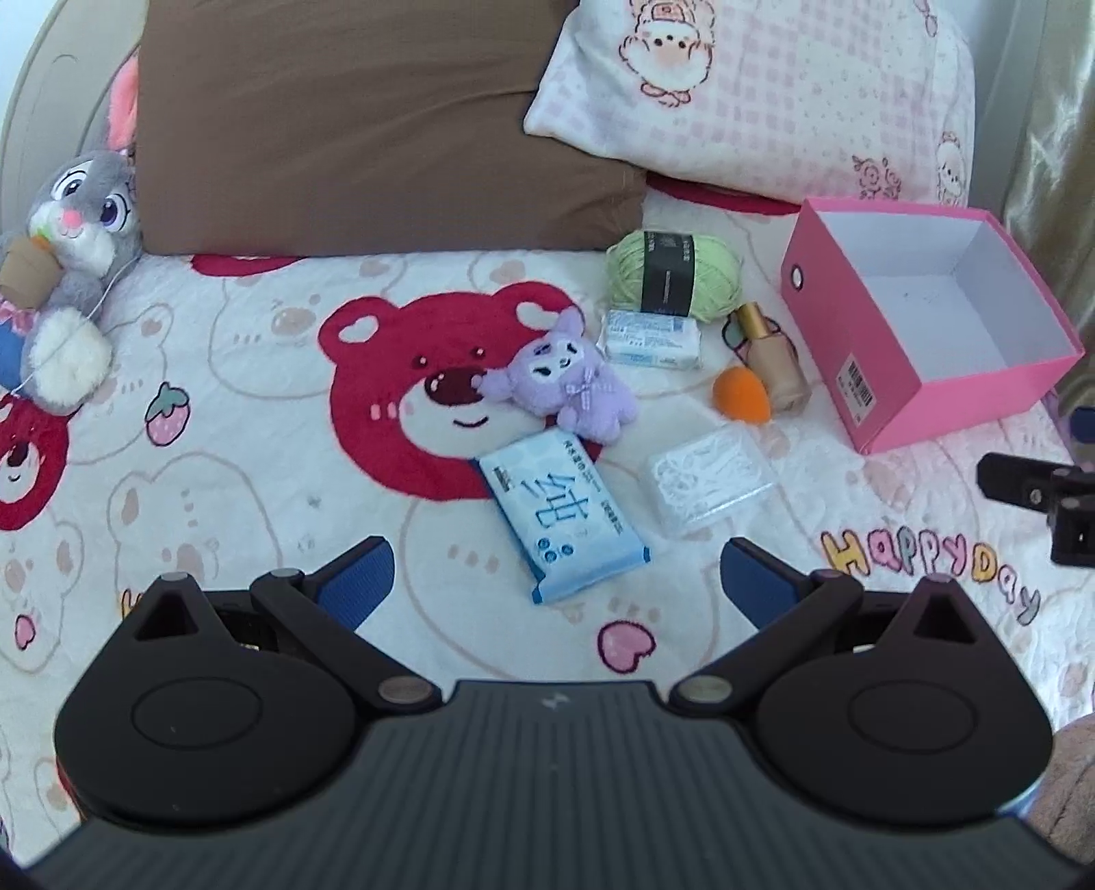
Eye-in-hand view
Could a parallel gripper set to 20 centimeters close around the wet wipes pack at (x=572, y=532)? yes
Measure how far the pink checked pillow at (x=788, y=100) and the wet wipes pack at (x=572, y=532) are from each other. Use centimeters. around 51.1 centimeters
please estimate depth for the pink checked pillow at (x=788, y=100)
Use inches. around 17.4 inches
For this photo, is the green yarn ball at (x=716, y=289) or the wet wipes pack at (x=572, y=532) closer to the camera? the wet wipes pack
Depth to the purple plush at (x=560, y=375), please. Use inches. around 15.1 inches
